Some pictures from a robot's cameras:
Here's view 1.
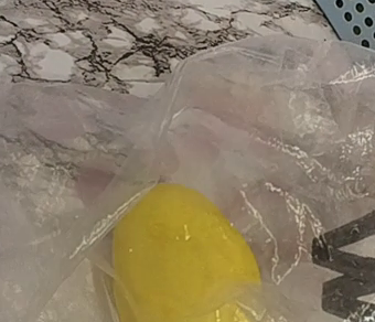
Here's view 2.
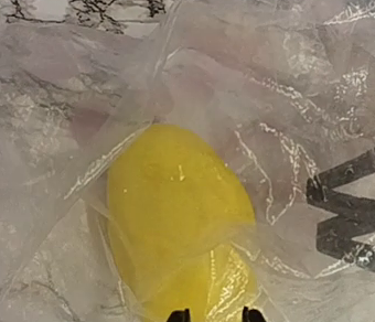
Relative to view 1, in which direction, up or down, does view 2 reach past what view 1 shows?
down
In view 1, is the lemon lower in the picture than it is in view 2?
yes
